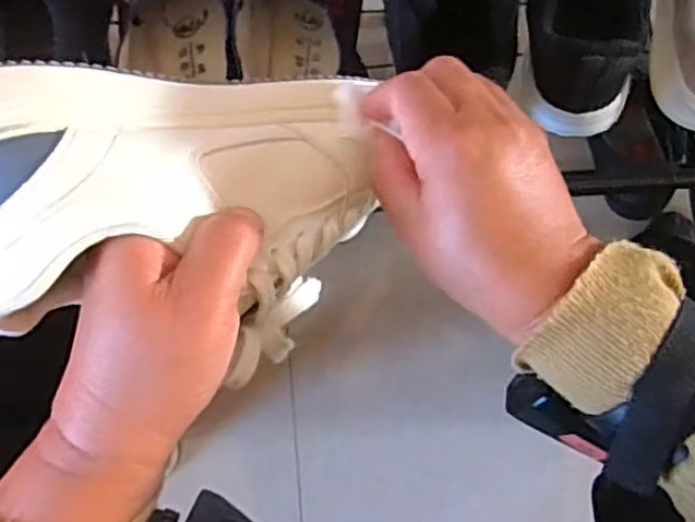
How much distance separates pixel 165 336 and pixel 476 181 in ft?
0.405

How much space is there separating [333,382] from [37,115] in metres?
0.552

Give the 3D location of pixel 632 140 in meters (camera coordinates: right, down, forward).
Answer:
(0.295, -0.124, 0.670)

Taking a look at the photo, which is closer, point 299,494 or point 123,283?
point 123,283

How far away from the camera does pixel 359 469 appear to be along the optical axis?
2.536 feet

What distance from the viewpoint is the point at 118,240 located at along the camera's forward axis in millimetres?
262

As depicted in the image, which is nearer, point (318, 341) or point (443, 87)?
point (443, 87)

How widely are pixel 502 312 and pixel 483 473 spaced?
53.3cm

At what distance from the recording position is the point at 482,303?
0.897ft

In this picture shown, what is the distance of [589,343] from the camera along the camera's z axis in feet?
0.847

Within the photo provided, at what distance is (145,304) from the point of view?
25.3 centimetres

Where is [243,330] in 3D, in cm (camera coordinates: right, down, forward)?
(-4.2, 2.9, 31.3)

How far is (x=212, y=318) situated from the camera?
25.9 cm

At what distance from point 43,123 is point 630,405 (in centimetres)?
24.1

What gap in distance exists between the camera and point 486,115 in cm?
26.5

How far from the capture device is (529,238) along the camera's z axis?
0.855ft

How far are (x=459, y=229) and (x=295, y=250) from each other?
0.260 ft

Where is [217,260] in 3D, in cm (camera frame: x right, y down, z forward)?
(-4.5, -0.1, 26.1)

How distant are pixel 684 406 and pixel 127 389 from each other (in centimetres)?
20.2

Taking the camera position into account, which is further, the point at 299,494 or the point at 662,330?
the point at 299,494

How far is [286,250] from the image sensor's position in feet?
1.010
